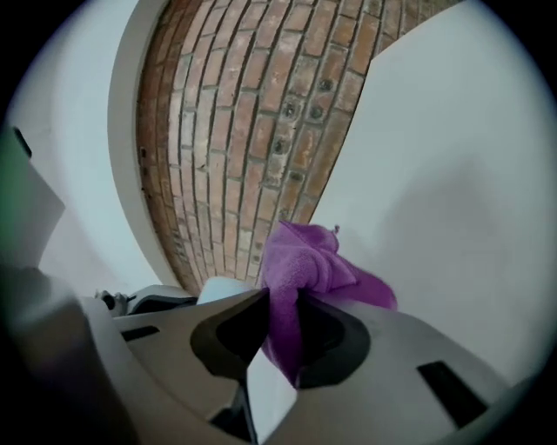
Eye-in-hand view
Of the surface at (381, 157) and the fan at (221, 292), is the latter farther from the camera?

no

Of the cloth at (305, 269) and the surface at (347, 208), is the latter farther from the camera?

yes

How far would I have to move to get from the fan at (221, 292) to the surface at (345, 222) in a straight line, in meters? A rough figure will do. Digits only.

0.23

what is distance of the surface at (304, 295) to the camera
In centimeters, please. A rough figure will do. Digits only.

9

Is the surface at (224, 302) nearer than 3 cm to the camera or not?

no

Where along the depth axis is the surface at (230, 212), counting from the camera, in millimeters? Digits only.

439

